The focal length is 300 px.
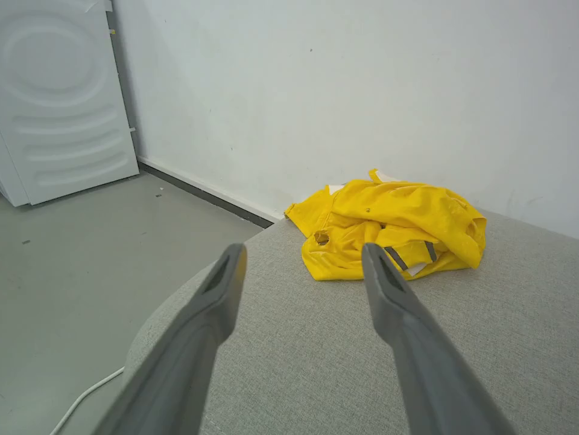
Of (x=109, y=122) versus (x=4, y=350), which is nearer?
(x=4, y=350)

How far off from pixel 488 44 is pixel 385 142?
0.267m

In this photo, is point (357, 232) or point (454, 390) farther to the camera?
point (357, 232)

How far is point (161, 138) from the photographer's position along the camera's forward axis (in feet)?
4.110

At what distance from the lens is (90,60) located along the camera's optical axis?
41.29 inches

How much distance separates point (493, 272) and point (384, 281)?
0.298 m

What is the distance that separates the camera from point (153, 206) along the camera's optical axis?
1218 mm

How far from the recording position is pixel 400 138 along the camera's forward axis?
2.115ft

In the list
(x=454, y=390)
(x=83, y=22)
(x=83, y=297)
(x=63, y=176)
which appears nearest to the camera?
(x=454, y=390)

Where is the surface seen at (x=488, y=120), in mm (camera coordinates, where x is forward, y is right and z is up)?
(521, 374, 183)

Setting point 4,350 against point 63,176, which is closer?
point 4,350

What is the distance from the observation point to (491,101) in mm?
506

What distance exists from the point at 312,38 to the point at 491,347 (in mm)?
692

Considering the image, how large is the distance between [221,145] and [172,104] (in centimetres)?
26.4

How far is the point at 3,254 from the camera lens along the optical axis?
3.156 feet

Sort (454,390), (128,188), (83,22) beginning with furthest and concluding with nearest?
(128,188), (83,22), (454,390)

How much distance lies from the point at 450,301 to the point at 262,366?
0.184 m

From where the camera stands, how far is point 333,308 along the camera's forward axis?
280 mm

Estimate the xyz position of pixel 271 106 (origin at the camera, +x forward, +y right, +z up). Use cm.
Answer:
(83.1, -5.1, 31.1)

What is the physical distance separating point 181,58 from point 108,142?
48.9cm

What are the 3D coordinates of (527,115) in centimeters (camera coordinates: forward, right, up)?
(47.9, 42.1, 18.1)

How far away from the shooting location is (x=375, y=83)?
0.628 meters

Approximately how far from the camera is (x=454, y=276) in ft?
0.989
